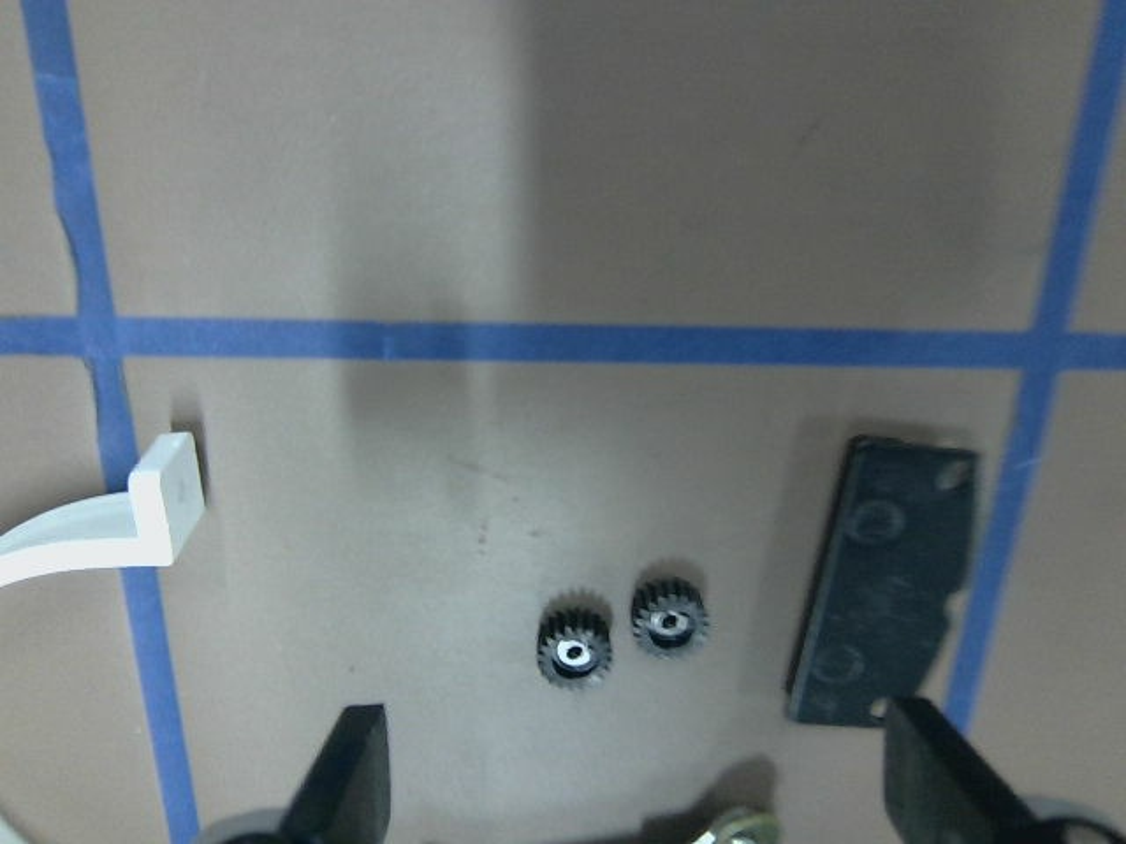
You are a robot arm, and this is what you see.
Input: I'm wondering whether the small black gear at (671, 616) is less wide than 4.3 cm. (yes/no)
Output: Yes
